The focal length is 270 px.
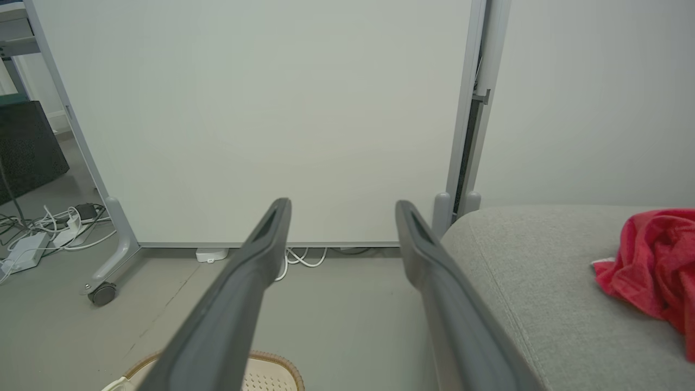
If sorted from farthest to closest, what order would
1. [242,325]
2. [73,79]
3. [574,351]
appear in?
[73,79] > [574,351] > [242,325]

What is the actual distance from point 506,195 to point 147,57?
94.8cm

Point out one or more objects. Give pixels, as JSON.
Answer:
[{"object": "red garment", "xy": [651, 266]}]

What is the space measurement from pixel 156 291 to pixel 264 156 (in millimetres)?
513

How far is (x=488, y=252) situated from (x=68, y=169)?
2.412 m

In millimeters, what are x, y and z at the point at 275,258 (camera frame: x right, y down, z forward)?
(-23, 21, 85)

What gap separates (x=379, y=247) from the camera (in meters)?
0.891

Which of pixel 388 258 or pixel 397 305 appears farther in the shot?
pixel 388 258

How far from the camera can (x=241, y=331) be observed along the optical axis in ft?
0.217

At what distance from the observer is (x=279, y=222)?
90mm

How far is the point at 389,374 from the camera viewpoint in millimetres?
537

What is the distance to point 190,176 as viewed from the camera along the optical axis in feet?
2.359

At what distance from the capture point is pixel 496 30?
537 millimetres

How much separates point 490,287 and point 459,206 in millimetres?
459

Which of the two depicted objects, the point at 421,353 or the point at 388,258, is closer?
the point at 421,353

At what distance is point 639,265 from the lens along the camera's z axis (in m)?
0.209

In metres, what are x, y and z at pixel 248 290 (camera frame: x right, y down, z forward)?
(-0.026, 0.026, 0.070)

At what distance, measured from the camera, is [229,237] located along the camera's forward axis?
0.810 m
